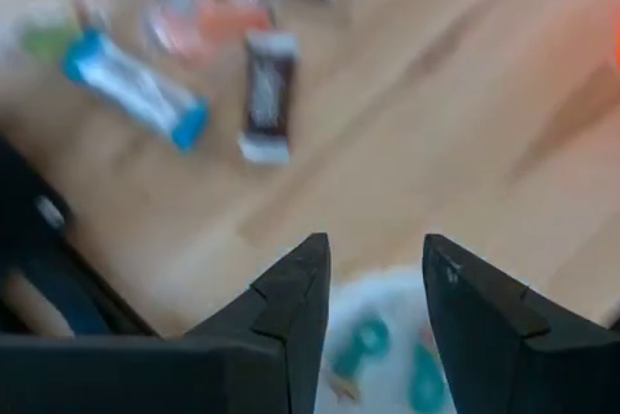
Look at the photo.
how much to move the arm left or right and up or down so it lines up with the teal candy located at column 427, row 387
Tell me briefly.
Correction is 4.9 cm right and 17.9 cm down.

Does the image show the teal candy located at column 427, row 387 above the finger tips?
No.

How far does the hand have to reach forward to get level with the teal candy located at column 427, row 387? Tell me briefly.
Around 13.2 cm to go.

